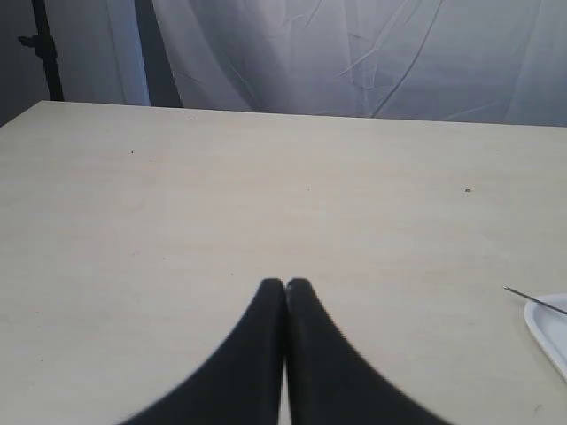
The in-plane displacement between the gripper axis and the tray seen at x=550, y=329 amounts to 20 cm to the right and 14 cm down.
The lateral move that lines the hand up with the skewer seen at x=533, y=299 is 20 cm to the right.
The forward offset of the tray seen at x=550, y=329 from the gripper's fingertips along the gripper's pointing direction is 18 cm.
Only counting the approach direction, the skewer seen at x=533, y=299 is forward of the fingertip plane by 20 cm.
